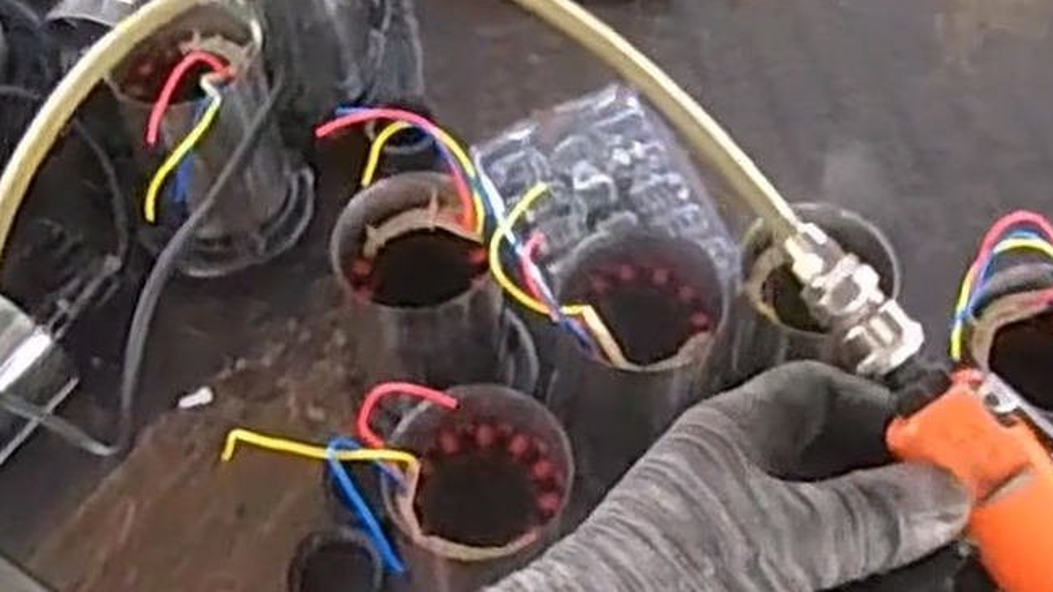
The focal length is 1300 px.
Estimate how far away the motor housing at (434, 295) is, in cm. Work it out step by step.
Endpoints: (434, 171), (434, 388)
Physical size: about 13.2 cm
Size in pixels = 388 - 171 = 217 px
Distance = focal length * physical size / size in pixels = 1300 * 13.2 / 217 = 79.1 cm
